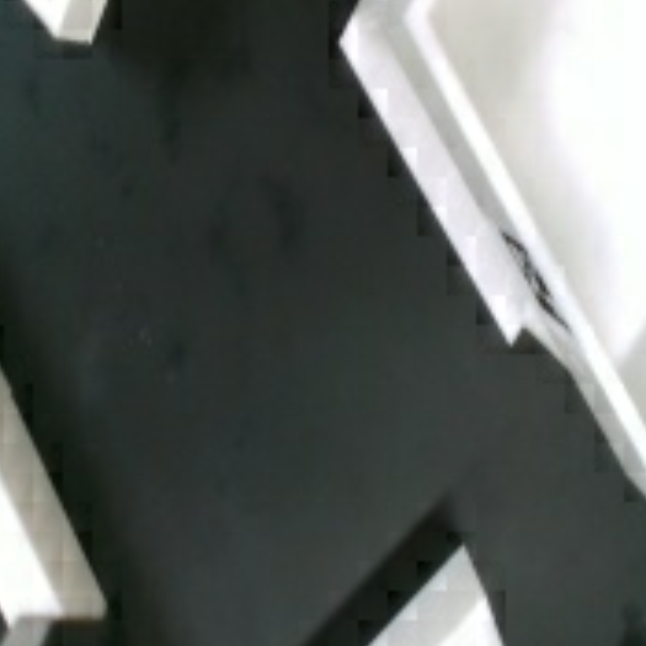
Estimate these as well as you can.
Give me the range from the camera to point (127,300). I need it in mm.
257
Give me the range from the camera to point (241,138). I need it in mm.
253
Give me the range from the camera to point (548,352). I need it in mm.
281
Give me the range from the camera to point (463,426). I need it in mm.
281
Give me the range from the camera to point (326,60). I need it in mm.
253
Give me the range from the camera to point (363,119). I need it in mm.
257
